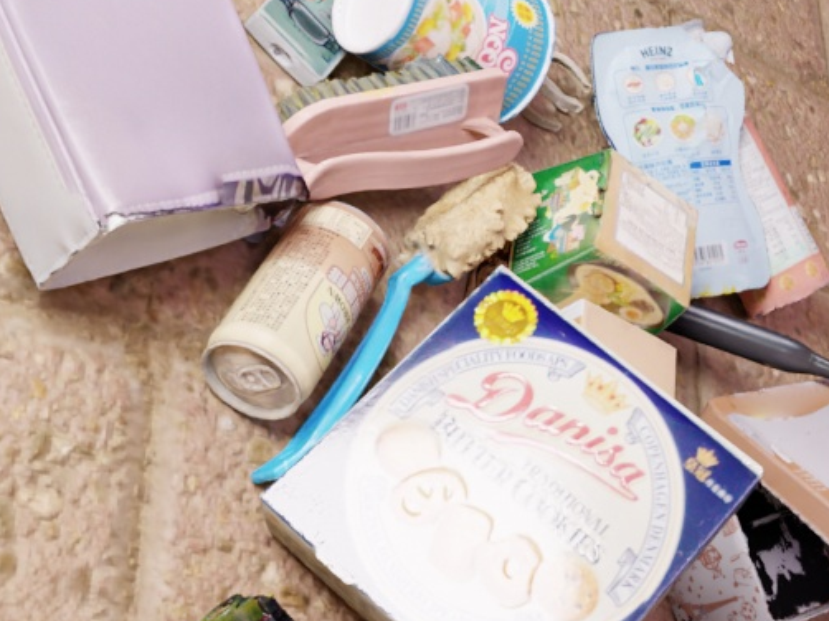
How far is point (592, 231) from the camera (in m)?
0.887
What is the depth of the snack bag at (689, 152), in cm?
104.5
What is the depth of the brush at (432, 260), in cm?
84.3
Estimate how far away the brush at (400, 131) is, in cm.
84.4
